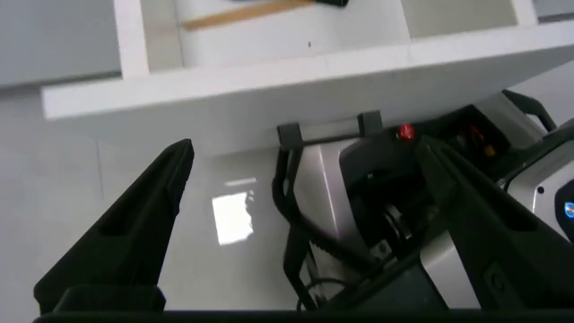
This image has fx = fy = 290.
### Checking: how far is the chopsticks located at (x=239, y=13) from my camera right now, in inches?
I'd estimate 14.3 in.

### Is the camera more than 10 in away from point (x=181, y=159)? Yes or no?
no

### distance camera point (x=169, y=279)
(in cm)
I'd estimate 65.2 cm.

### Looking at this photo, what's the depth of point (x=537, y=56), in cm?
Point (x=537, y=56) sits about 21.7 cm away.

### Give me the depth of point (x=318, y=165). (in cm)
Close to 48.0 cm.

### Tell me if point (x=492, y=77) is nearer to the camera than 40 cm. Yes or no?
yes

